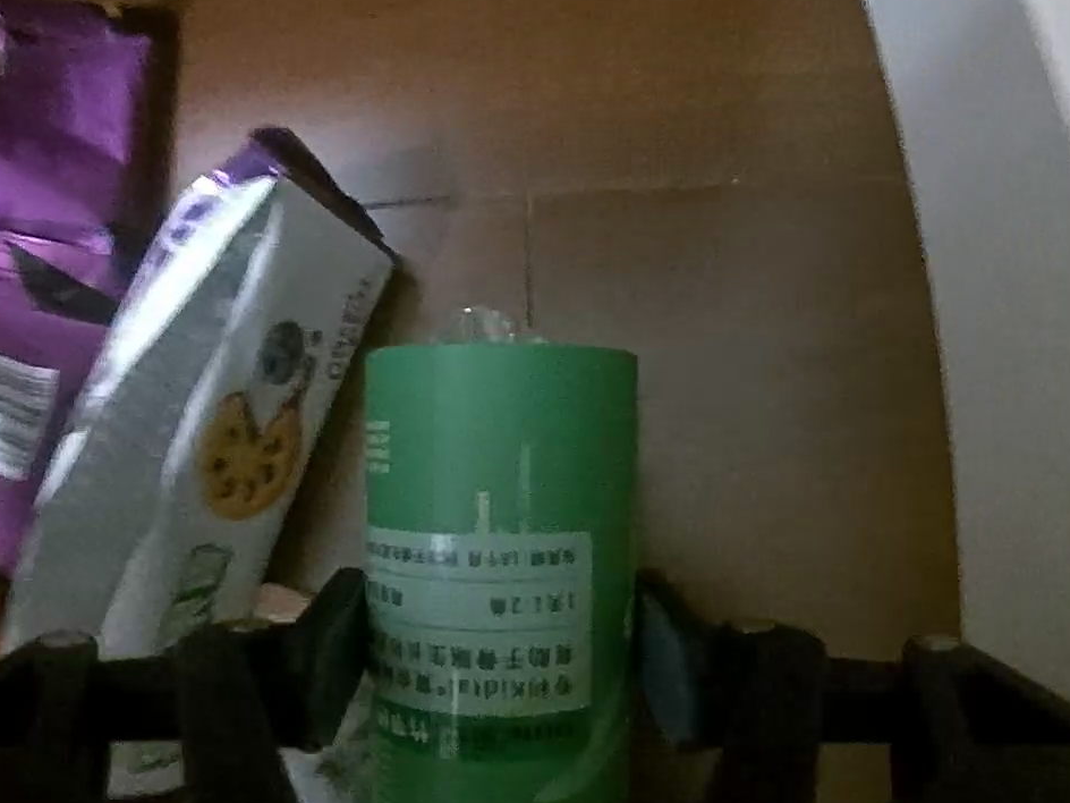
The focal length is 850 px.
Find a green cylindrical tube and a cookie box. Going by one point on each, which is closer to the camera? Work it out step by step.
Green cylindrical tube: at (500, 526), depth ~ 11.3 cm
Cookie box: at (205, 414), depth ~ 20.8 cm
Compare the depths: 11.3 < 20.8
Closer to the camera: green cylindrical tube
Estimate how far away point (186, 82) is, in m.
0.286
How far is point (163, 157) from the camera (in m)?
0.282
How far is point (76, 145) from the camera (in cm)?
25.6
